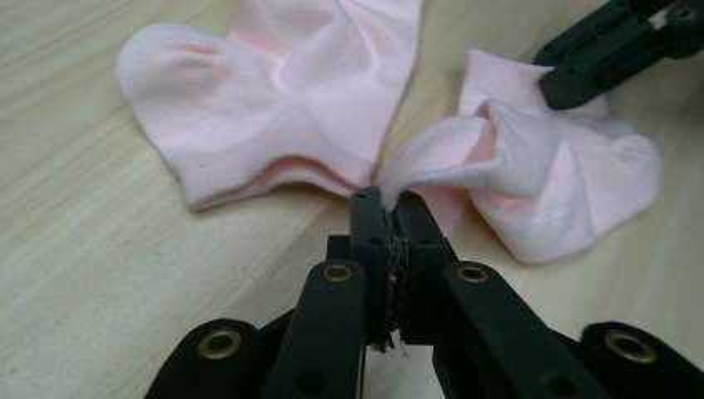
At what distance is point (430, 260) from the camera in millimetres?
73

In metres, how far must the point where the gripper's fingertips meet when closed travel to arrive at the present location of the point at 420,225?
0.03

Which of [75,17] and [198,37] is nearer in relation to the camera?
[198,37]

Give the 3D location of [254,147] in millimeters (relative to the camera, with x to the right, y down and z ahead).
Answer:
(-32, -17, 121)

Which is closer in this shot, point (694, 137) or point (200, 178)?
point (200, 178)

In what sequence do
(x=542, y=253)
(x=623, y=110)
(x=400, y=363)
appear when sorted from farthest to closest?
(x=623, y=110)
(x=542, y=253)
(x=400, y=363)

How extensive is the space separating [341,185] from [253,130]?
3.7 centimetres

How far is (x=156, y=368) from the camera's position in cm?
9.5

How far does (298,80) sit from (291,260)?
6.9cm

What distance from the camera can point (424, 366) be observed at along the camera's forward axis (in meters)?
0.10

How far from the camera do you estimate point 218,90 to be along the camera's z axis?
126mm

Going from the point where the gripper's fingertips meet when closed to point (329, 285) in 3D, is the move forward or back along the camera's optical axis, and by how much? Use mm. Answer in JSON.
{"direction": "back", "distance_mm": 50}

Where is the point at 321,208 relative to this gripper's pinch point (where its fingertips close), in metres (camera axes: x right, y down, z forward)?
(-0.021, -0.003, 0.012)

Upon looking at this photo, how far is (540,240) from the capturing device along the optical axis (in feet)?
0.39

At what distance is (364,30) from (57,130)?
121 millimetres

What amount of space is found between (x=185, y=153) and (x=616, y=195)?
0.16 meters

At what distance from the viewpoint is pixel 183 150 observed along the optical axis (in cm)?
12.1

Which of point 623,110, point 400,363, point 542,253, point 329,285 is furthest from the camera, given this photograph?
point 623,110

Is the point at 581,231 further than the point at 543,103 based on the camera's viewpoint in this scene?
No

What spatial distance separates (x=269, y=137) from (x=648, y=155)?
0.15 metres

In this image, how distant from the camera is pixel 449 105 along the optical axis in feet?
0.52

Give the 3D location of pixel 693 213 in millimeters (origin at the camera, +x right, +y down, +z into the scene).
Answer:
(148, 6, 154)

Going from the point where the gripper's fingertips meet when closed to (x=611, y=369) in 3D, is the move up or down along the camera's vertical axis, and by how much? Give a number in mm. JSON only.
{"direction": "down", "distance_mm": 18}

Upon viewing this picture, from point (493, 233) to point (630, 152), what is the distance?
68mm

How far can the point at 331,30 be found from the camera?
0.462 ft

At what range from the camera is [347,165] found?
0.405 ft

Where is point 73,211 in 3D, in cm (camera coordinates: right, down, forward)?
(-8.5, 0.4, 11.0)
